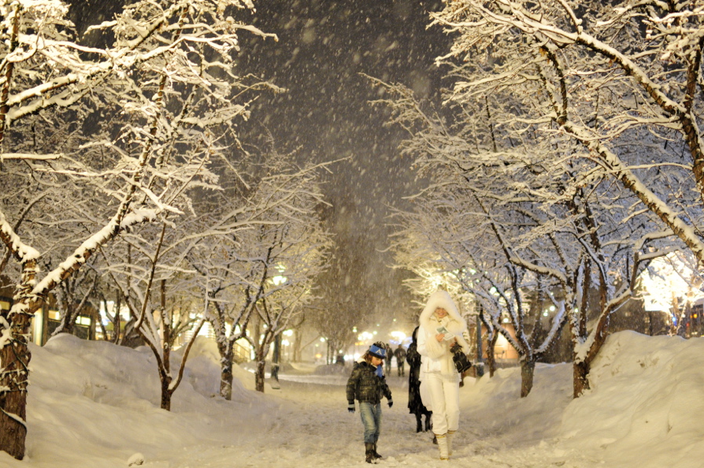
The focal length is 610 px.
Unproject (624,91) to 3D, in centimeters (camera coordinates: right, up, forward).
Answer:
(418, 218, 918)

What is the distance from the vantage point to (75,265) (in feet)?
23.4

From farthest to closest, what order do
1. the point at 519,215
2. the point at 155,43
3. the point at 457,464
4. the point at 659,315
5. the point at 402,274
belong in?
the point at 402,274 → the point at 659,315 → the point at 519,215 → the point at 155,43 → the point at 457,464

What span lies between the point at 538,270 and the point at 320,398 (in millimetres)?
12331

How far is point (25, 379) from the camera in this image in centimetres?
702

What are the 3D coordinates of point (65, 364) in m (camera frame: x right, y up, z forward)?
(-5.52, -2.51, 11.85)

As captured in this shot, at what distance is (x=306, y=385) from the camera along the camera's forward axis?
2998cm

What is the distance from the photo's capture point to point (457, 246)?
18458mm

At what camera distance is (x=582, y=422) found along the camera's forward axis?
1016cm

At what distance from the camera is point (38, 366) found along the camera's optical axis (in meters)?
10.9

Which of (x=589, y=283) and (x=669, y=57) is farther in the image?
(x=589, y=283)

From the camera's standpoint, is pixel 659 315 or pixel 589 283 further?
pixel 659 315

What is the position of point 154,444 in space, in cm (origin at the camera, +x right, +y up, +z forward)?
(-320, -342, 994)

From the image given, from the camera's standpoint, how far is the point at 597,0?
31.9 feet

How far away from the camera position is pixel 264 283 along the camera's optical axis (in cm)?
1745

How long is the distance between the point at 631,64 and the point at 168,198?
6.81 metres

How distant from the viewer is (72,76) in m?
6.55

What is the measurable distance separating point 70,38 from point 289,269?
1196 cm

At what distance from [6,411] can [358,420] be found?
952 centimetres

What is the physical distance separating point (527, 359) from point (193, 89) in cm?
1091

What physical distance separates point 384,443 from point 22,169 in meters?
8.84

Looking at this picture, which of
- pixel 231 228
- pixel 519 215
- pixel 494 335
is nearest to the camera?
pixel 231 228

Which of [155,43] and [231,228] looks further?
[231,228]
